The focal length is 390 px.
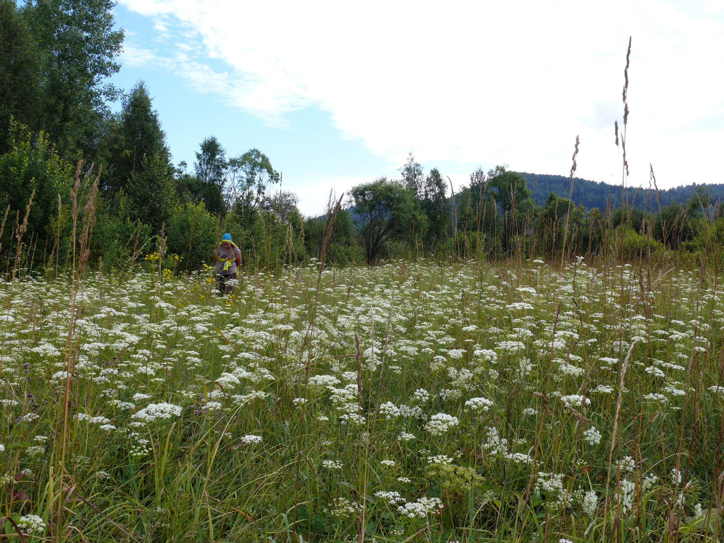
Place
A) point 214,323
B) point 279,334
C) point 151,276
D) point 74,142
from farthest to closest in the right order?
point 74,142
point 151,276
point 214,323
point 279,334

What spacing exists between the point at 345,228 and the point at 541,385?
35.4 meters

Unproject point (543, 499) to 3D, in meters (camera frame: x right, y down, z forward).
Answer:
(0.92, 1.15, 1.97)

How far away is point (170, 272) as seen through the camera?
20.2ft

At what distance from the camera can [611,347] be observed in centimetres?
300

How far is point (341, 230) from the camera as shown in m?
36.6

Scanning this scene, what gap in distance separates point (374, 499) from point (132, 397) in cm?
140

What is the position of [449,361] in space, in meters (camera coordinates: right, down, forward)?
(0.72, 0.75, 3.24)

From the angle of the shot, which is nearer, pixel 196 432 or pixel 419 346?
pixel 196 432

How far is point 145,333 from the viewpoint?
3.33m

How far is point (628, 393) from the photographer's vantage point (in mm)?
2703

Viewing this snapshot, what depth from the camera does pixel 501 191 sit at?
5590mm

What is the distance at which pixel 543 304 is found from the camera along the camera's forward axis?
3.99m

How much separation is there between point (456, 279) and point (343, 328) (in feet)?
9.21

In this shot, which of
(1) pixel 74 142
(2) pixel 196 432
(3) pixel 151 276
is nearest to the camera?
(2) pixel 196 432

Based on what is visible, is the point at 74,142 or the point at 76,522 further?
the point at 74,142

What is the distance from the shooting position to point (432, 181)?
5628 cm

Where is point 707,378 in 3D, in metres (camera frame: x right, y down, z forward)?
(2.57, 0.80, 2.91)

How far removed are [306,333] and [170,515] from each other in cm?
139

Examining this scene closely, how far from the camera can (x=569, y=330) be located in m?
3.44

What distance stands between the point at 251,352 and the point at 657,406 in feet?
9.02

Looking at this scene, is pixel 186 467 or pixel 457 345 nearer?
pixel 186 467

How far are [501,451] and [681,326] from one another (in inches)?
130
